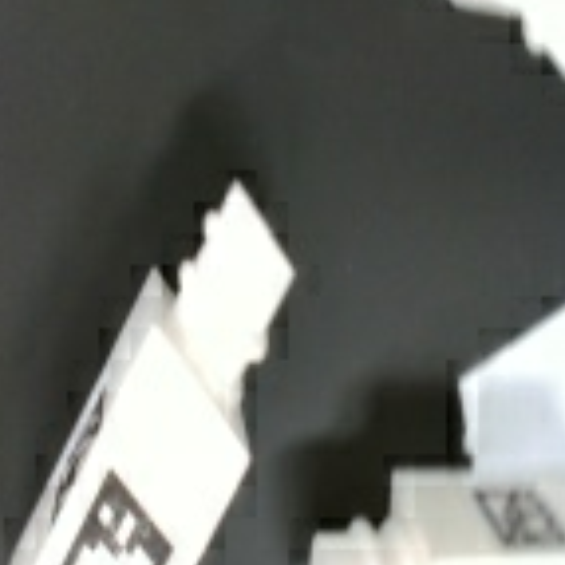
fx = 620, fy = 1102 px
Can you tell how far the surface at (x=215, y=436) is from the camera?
14.6 cm.
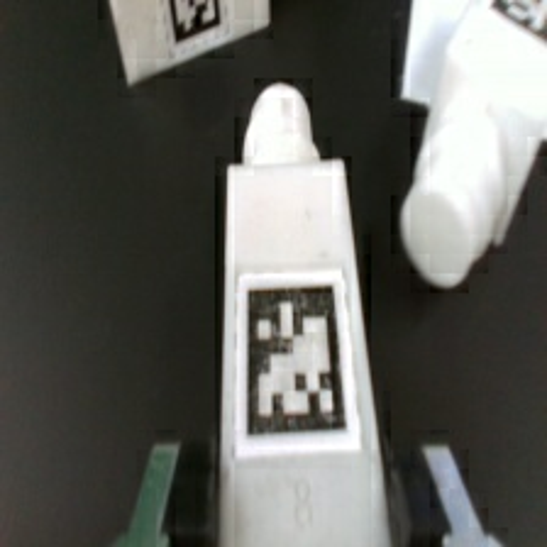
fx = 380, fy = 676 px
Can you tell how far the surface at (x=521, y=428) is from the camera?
10.7 cm.
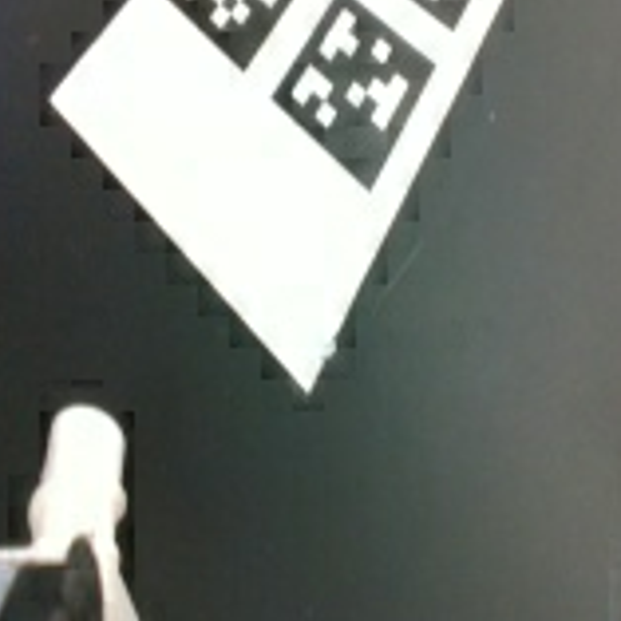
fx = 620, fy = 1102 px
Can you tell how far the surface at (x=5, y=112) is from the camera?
25.2 cm.
